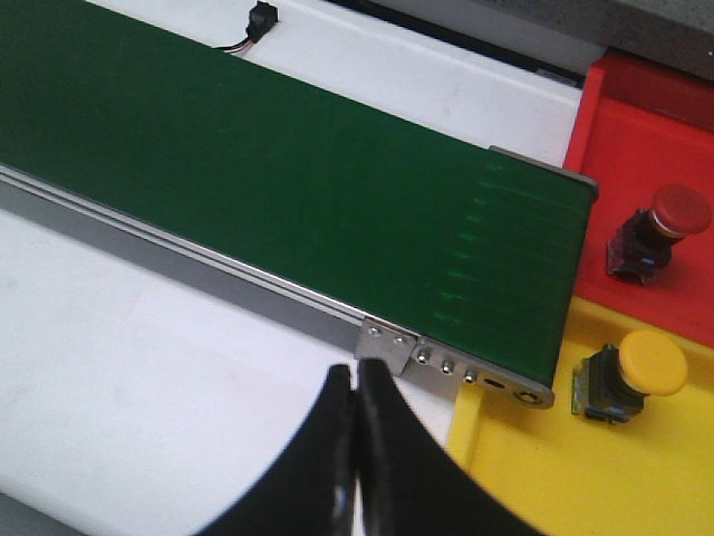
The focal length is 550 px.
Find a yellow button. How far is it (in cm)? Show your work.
Pixel: (636, 374)
Endpoints: (619, 362), (686, 362)
Apparent span = 686 - 619 = 67 px
Real span: about 3.7 cm
Depth = focal length * real span / apparent span = 550 * 3.7 / 67 = 30.4 cm
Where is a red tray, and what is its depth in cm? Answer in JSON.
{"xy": [636, 124], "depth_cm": 50.0}
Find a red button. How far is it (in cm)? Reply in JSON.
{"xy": [664, 223], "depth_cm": 36.0}
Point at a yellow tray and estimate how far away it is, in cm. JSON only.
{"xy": [524, 481], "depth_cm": 34.4}
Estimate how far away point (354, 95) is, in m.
0.489
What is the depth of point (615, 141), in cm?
48.8
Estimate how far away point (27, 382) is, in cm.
34.8
